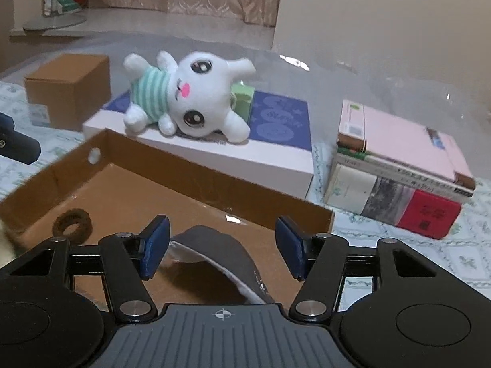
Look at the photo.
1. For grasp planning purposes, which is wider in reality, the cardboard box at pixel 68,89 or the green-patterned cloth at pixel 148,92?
The cardboard box
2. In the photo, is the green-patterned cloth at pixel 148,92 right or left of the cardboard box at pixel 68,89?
Right
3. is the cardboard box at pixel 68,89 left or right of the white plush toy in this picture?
Left
